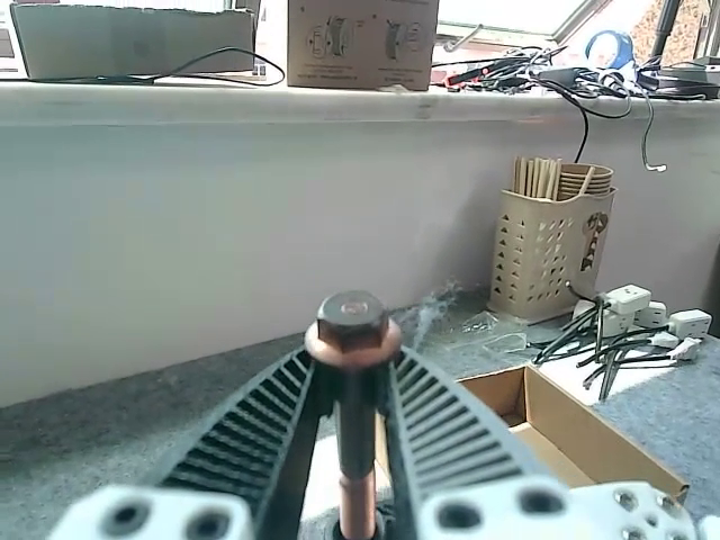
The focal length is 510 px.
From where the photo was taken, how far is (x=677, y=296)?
1031mm

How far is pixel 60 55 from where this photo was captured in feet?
1.265

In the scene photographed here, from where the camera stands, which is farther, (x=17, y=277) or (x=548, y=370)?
(x=548, y=370)

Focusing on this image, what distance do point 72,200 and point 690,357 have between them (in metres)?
0.642

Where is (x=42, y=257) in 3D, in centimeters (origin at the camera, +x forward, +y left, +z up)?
(42.5, 26.5, 1.1)

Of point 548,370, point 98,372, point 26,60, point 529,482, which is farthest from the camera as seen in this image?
point 548,370

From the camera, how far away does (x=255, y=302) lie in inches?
21.52

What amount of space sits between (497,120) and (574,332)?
27.9 cm

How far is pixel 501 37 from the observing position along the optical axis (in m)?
1.468

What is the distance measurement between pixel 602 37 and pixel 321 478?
2.787 ft

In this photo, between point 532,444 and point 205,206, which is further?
point 205,206

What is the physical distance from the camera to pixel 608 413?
46.9 centimetres

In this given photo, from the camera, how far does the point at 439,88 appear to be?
0.688m

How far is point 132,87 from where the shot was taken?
40.0 centimetres

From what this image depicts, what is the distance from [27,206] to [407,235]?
1.298ft

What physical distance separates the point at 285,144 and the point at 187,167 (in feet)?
0.323

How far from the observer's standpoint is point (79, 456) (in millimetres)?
393

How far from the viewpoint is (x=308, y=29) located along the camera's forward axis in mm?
529

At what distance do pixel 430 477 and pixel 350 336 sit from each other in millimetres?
37

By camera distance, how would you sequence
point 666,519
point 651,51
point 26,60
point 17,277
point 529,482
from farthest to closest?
point 651,51 > point 17,277 > point 26,60 > point 666,519 > point 529,482

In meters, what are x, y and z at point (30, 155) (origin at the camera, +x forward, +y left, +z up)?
(0.397, 0.257, 0.089)

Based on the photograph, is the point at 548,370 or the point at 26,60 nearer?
the point at 26,60

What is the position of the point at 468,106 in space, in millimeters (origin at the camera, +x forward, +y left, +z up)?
(597, -128, 192)
